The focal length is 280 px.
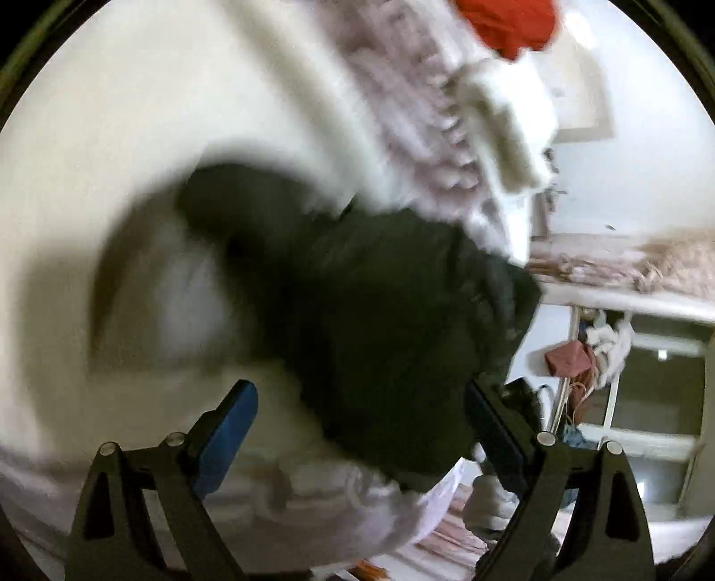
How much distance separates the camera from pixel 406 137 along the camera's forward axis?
0.234 meters

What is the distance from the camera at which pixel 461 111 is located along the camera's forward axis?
32.8cm

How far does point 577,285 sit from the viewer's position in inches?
49.46

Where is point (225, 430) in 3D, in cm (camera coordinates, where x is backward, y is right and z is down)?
(-8.1, -4.8, 4.4)

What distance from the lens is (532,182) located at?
1.252 feet

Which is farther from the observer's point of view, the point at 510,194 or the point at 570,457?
the point at 510,194

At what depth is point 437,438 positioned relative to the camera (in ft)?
0.558

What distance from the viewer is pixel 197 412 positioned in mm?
130

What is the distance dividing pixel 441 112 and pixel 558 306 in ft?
5.449

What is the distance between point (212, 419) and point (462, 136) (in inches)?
17.02

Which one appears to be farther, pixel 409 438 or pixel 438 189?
pixel 438 189

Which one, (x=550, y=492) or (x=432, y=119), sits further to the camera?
(x=432, y=119)

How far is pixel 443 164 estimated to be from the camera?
0.958ft

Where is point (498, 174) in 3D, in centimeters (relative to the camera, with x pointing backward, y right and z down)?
(-41.1, 25.1, -23.9)

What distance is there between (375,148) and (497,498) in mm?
315

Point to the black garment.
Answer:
(393, 322)

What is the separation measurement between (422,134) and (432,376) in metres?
0.252

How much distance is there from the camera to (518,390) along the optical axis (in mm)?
248
